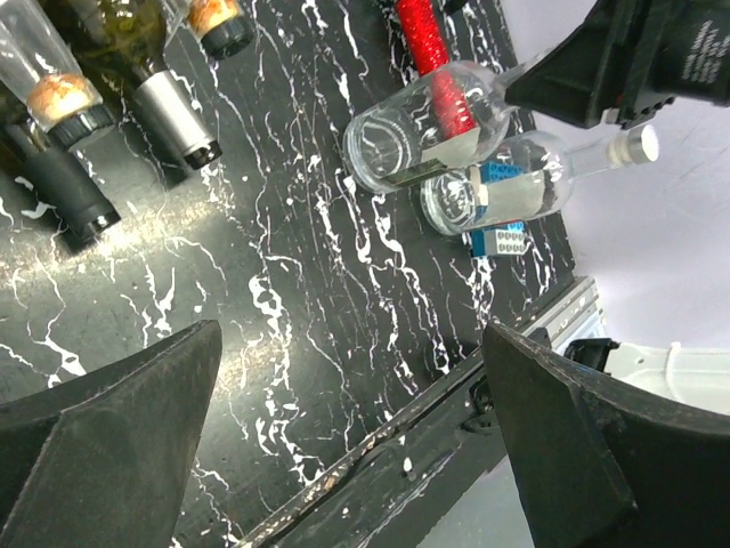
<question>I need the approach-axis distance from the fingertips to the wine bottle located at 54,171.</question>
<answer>5.7 in</answer>
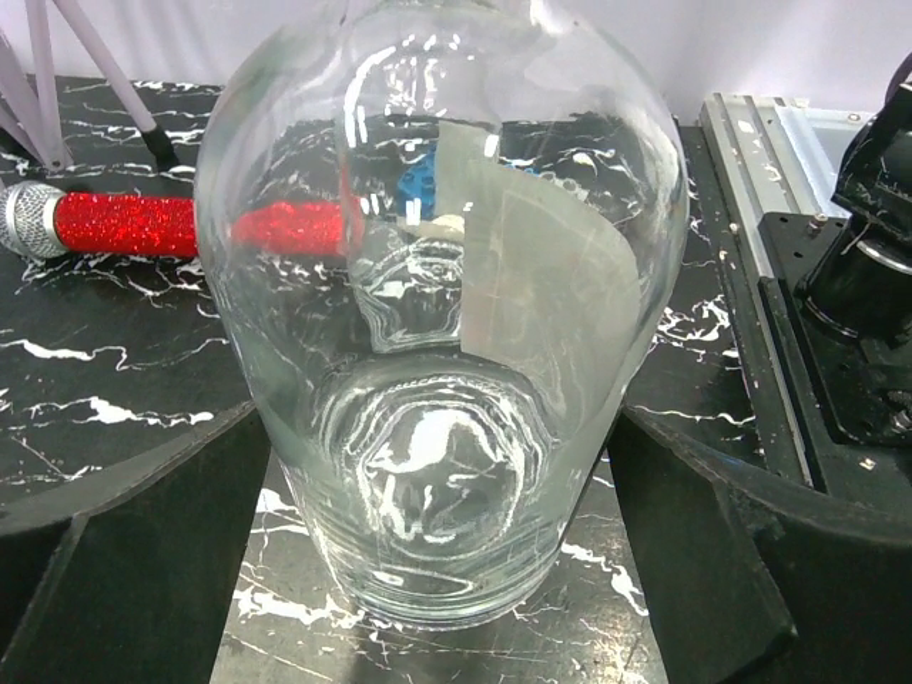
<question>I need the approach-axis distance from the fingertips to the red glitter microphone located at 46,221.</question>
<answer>8.3 in</answer>
